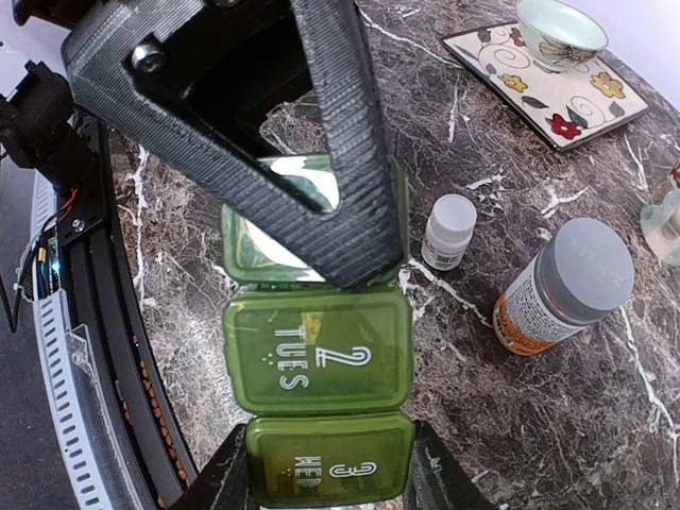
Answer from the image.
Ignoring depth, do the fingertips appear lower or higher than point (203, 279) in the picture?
lower
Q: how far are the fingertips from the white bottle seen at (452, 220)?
16.6 cm
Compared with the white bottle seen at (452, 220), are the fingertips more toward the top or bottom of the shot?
bottom
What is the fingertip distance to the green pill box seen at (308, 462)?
1.5 cm
